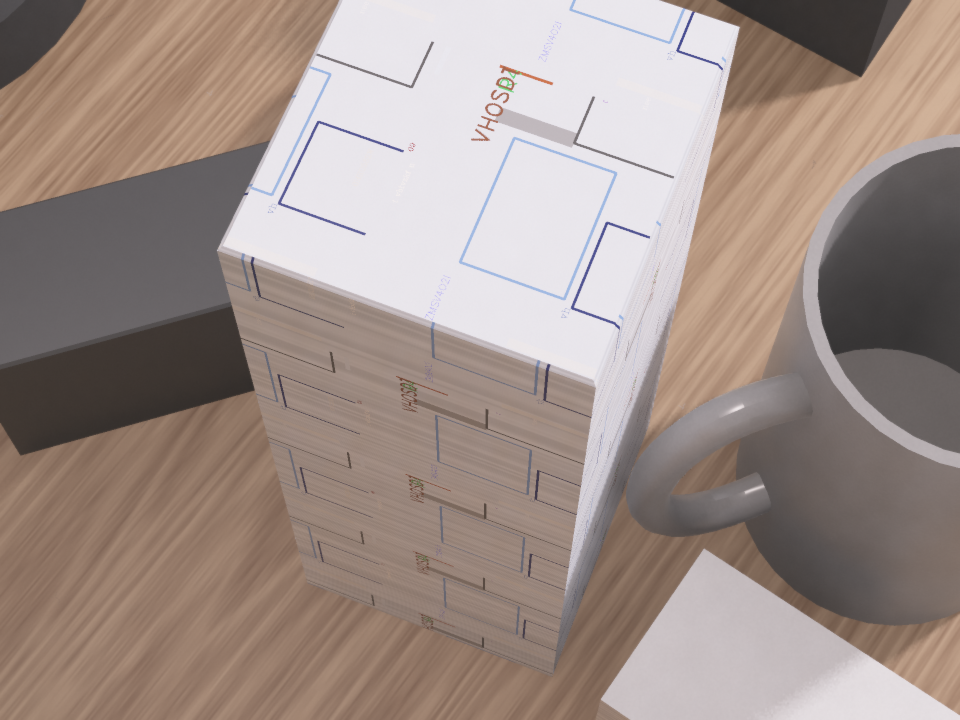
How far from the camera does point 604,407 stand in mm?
348

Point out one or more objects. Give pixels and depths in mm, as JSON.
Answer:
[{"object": "mug", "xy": [836, 455], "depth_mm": 423}]

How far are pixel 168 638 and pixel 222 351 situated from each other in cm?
7.2

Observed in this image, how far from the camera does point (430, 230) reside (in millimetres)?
326

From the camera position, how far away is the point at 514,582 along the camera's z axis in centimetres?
43.2

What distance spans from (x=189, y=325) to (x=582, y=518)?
126 mm

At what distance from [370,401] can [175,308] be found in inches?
4.79

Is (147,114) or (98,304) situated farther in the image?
(147,114)

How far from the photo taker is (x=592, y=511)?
418 millimetres

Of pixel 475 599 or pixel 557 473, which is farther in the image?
pixel 475 599

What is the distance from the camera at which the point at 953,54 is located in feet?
1.844

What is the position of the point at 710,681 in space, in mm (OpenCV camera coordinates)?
(51, 71, 446)

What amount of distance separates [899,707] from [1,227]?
0.235 m

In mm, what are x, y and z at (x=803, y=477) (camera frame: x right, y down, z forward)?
(72, 26, 448)

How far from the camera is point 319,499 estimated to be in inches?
16.99

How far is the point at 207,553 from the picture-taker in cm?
50.6

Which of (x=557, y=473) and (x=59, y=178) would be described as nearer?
(x=557, y=473)

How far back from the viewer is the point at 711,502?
1.567 feet
